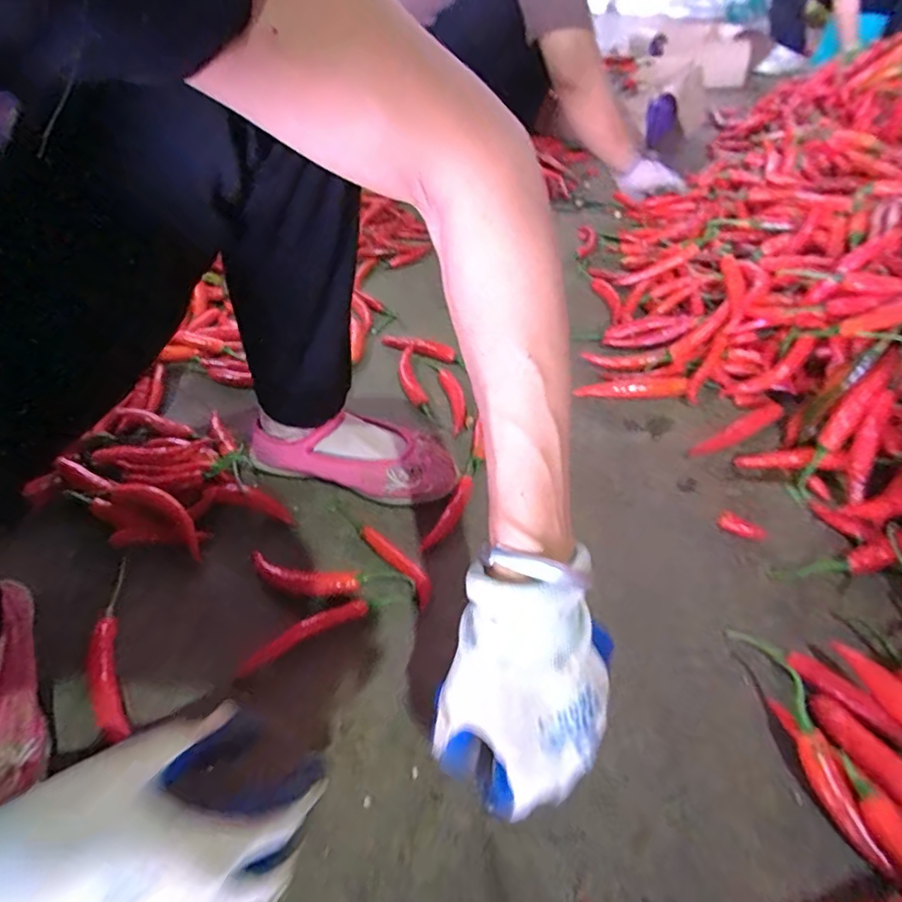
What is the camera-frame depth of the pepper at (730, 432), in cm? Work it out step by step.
Edges: (693, 456), (780, 404)
Physical size across the view ≈ 11.5 cm
Size in the image = √((780 − 693)² + (456 − 404)²) = 101 px
Focal length ≈ 530 px
Depth = focal length × physical size ÷ size in the image = 530 × 11.5 ÷ 101 = 60.3 cm
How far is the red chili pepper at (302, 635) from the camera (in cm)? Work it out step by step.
Edges: (237, 672), (368, 604)
Physical size across the view ≈ 12.4 cm
Size in the image = √((368 − 237)² + (672 − 604)²) = 148 px
Depth = focal length × physical size ÷ size in the image = 530 × 12.4 ÷ 148 = 44.4 cm
